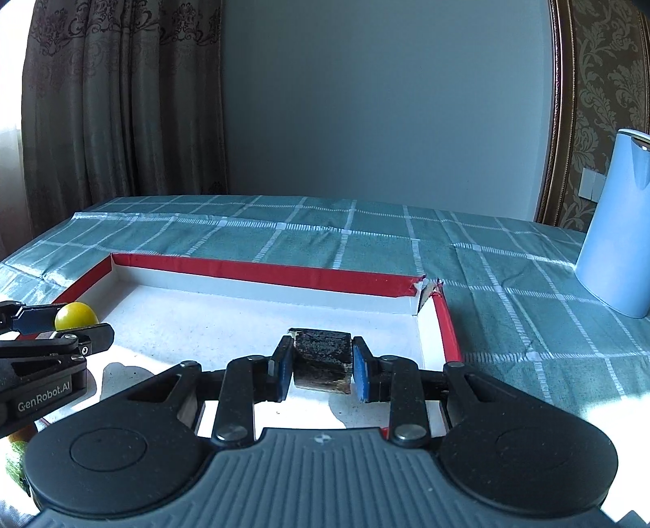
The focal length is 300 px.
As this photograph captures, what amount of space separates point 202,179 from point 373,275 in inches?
45.79

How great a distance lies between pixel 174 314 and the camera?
0.801 feet

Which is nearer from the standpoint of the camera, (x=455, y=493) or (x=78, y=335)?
(x=455, y=493)

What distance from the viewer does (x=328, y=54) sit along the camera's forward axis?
0.878m

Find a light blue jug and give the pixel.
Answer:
(618, 240)

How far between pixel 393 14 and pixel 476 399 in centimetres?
111.8

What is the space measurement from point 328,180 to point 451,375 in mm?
1085

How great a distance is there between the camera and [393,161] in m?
0.971

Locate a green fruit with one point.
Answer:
(14, 463)

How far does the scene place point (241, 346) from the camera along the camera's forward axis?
8.58 inches

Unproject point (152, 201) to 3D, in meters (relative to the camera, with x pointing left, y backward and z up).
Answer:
(0.357, -0.561, 0.147)

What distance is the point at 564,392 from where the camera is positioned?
0.163 m

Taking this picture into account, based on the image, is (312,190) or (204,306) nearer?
(204,306)

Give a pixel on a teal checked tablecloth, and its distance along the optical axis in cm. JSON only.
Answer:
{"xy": [366, 236], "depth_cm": 40.4}

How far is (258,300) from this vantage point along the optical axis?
265mm

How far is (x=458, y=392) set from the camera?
7.0 centimetres

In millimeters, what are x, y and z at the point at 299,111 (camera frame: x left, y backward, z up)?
(82, -1021, 592)

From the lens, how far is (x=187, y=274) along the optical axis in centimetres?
26.9

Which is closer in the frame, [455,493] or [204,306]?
[455,493]

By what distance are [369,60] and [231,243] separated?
85.8 cm

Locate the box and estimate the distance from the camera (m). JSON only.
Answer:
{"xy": [260, 270], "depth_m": 0.260}
